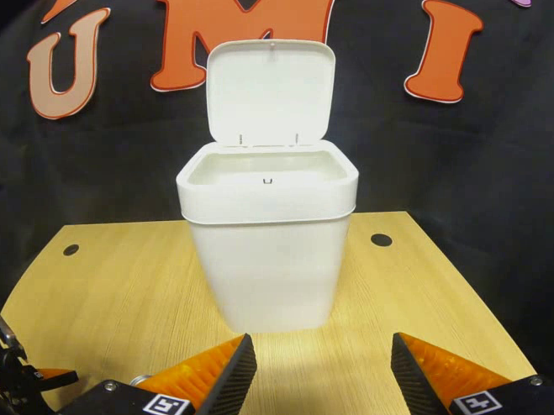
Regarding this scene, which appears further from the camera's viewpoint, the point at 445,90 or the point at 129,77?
the point at 445,90

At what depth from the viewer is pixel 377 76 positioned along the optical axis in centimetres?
44.6

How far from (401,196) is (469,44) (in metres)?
0.492

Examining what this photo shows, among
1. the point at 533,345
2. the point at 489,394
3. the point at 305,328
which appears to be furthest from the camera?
the point at 533,345

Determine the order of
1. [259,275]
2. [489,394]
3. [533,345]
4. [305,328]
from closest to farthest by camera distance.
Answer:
[489,394], [259,275], [305,328], [533,345]

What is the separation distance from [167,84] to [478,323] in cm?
75.0

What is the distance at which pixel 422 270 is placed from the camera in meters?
0.484

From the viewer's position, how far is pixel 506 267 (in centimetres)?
53.7

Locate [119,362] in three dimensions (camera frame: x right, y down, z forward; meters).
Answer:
(-0.259, 0.258, 0.300)

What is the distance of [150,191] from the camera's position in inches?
24.22

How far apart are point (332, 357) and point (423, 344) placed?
0.268 metres

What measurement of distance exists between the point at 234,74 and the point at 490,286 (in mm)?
877

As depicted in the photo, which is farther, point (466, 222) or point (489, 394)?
point (466, 222)

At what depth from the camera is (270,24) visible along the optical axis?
36.9 cm

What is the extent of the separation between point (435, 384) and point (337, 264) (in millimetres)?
249

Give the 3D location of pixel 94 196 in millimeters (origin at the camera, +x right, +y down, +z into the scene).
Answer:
(-489, -44, 600)

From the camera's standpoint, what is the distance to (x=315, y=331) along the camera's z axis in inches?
14.65

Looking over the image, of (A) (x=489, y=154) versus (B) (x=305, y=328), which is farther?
(A) (x=489, y=154)

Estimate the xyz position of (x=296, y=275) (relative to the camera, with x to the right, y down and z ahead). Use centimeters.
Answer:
(2.2, 9.2, 31.4)

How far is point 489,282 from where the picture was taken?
0.589m

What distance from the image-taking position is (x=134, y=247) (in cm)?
58.0

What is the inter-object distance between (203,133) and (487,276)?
2.836 ft

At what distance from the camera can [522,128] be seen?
0.432 metres
